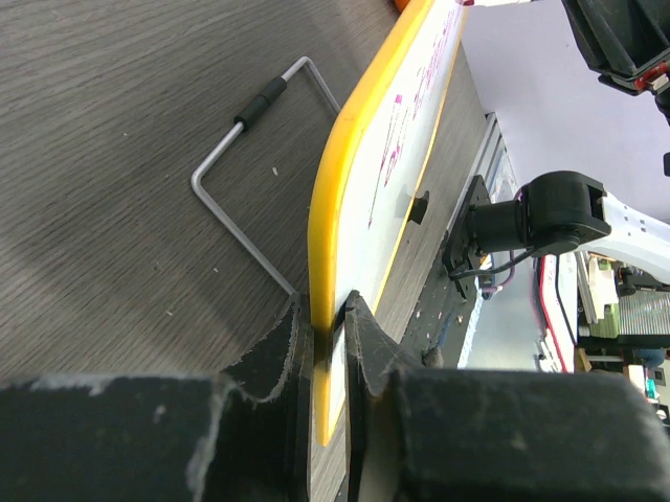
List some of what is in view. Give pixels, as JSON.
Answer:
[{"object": "bent wire stand", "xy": [262, 104]}]

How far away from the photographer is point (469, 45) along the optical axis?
662mm

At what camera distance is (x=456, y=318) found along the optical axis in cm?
47.0

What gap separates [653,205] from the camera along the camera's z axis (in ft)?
2.40

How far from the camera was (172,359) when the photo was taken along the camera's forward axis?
0.632ft

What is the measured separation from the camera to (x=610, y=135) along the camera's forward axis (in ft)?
2.24

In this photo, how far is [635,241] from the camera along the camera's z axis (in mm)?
461

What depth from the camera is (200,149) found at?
0.22 metres

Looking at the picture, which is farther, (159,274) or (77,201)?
(159,274)

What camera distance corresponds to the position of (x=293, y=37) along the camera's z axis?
29.7cm

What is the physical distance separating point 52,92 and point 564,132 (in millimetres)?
759

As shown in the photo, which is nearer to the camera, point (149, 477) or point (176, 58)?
point (149, 477)

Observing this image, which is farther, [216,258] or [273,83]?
[273,83]

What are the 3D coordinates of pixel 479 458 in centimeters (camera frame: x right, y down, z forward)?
(1.0, 1.5, 3.0)

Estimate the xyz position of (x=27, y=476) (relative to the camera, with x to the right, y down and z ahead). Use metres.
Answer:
(-0.022, 0.016, 0.029)

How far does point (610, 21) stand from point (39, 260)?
0.34 meters

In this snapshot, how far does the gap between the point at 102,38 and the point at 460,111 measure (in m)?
0.50

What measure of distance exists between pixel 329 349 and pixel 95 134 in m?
0.14
